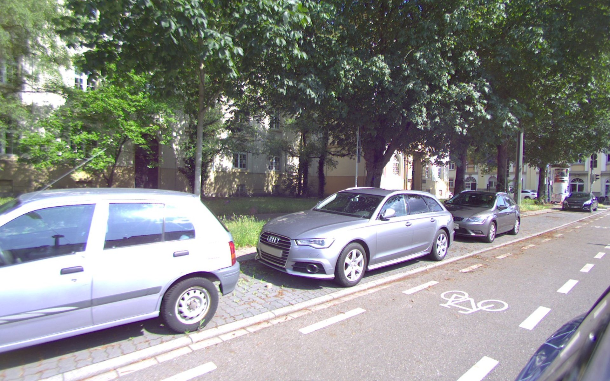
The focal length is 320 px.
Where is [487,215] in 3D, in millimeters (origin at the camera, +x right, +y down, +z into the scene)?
(5337, 777, 9023)

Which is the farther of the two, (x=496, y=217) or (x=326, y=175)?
(x=326, y=175)

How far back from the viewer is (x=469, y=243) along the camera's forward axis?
8.71 meters

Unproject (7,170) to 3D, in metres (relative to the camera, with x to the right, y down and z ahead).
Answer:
(-17.53, -0.97, 18.85)

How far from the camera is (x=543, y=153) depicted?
27.4 m

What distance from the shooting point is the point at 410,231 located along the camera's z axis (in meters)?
5.82

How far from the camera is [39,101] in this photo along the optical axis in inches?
777

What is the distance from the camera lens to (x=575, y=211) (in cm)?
2158

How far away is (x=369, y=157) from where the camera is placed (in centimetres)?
1173

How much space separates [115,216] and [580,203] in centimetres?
3014

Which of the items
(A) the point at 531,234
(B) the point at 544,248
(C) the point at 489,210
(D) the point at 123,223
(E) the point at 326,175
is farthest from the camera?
(E) the point at 326,175

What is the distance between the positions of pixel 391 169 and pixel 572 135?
1486 cm

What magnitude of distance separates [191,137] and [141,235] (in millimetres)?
19292

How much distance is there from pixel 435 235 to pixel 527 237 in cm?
608

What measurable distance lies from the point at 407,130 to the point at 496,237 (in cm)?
430

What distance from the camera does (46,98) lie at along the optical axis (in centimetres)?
1998

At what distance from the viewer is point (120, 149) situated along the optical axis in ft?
62.1

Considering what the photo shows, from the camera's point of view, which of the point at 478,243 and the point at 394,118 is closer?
the point at 478,243

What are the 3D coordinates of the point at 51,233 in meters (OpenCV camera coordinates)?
(-2.84, 0.51, 3.58)

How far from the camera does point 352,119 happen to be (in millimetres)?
9935

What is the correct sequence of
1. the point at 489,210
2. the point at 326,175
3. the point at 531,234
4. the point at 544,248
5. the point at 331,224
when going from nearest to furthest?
the point at 331,224 < the point at 544,248 < the point at 489,210 < the point at 531,234 < the point at 326,175

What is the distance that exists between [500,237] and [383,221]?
6731 millimetres

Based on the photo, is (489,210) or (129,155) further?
(129,155)
